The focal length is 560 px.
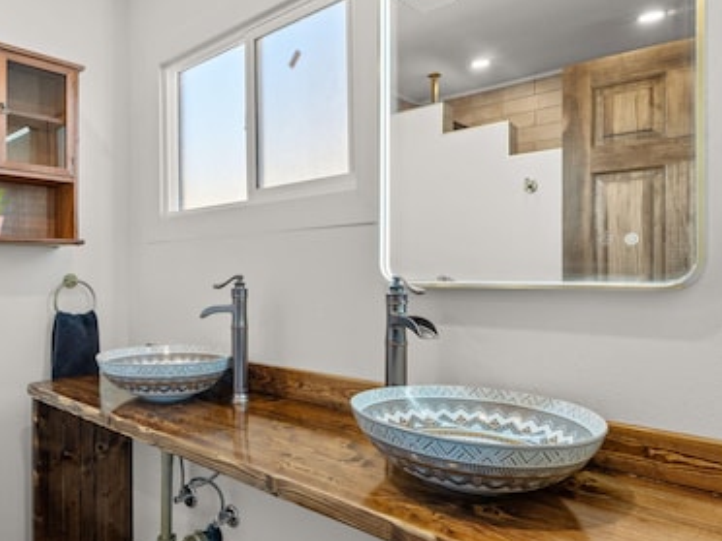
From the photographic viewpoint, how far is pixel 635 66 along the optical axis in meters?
1.13

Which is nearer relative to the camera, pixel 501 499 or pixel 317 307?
pixel 501 499

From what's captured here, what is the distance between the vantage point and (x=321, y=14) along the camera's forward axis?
172 centimetres

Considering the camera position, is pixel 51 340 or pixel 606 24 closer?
pixel 606 24

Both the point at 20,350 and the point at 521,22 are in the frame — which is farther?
the point at 20,350

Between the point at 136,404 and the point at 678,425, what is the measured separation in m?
1.26

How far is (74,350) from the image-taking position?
1954mm

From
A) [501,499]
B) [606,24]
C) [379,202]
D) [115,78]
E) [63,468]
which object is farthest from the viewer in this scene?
[115,78]

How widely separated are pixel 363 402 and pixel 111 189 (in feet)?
5.12

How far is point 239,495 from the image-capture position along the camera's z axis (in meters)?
1.72

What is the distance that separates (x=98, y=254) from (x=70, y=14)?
3.13 feet

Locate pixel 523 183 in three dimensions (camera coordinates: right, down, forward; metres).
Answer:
(0.33, -0.19, 1.27)

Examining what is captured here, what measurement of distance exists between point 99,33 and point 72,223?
2.77 ft

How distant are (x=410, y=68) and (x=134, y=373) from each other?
1.08m

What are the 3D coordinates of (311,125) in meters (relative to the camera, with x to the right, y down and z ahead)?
(-0.17, -0.46, 1.75)

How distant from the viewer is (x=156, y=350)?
184cm

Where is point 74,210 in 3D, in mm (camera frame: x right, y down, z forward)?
(-1036, -218, 1876)

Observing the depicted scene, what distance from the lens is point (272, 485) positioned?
100 cm

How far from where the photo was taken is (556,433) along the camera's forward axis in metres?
1.10

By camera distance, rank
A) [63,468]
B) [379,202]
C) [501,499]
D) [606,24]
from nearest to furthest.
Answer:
1. [501,499]
2. [606,24]
3. [379,202]
4. [63,468]

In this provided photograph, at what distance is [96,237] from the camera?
2103 mm

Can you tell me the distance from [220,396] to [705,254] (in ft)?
3.97

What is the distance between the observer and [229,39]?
1.89 m
